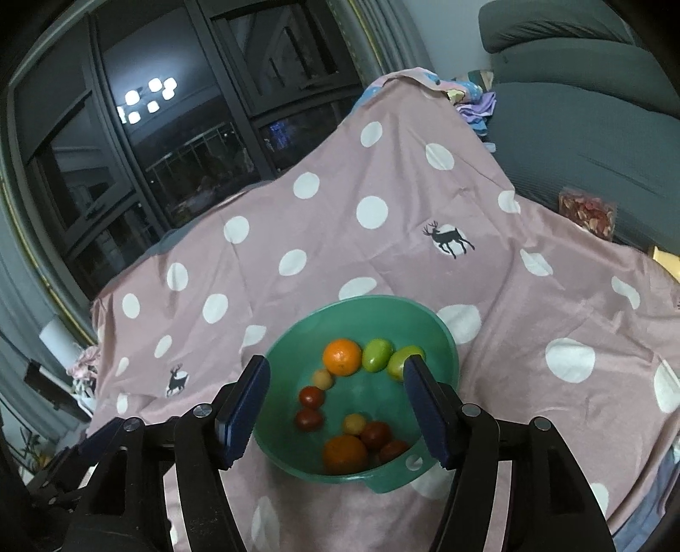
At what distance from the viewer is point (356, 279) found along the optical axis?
0.463 metres

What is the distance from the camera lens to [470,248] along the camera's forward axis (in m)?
0.423

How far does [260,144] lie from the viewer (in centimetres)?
103.2

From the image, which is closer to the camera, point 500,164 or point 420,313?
point 420,313

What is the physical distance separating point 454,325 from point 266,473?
28.1 cm

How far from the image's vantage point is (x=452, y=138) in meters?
0.451

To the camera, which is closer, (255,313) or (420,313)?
(420,313)

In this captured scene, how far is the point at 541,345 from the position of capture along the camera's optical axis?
23.7 centimetres

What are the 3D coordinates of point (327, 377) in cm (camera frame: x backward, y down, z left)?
(-30.0, 10.2, 1.5)

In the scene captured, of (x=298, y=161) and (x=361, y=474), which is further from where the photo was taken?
(x=298, y=161)

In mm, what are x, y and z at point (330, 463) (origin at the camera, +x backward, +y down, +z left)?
(-200, 155, 8)

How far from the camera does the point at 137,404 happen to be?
0.376 m

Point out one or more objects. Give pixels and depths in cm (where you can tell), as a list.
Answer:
- green bowl (298, 336): 30.7 cm
- grey sofa (574, 106)
- pink polka-dot cloth (383, 255): 49.1 cm

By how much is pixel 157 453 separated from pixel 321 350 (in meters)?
0.270

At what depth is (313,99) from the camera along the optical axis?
3.332 ft

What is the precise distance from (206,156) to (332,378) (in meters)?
1.233

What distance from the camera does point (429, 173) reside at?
46.9cm

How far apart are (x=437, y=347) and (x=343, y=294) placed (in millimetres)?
224
